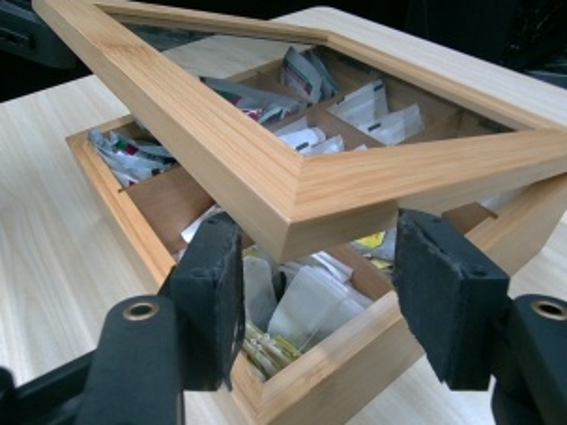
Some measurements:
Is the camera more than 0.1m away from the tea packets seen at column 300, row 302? yep
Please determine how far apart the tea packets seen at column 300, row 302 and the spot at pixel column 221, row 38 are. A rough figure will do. 0.20m
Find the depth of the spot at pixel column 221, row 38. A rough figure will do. 0.28m
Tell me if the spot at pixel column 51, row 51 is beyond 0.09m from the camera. yep
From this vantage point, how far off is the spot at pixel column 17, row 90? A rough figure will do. 0.80m
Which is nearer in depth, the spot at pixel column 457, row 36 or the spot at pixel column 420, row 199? the spot at pixel column 420, row 199
